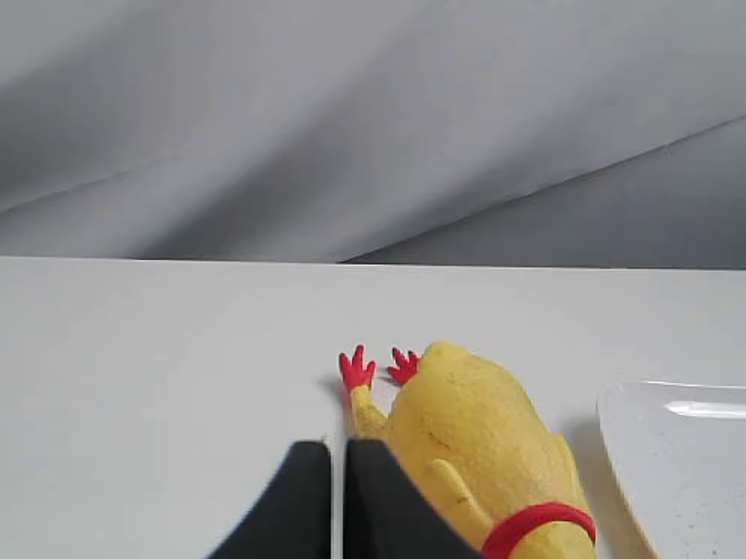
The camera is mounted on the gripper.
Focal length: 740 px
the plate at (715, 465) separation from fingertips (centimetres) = 38.6
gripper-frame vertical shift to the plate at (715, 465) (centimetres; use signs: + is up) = -15.5
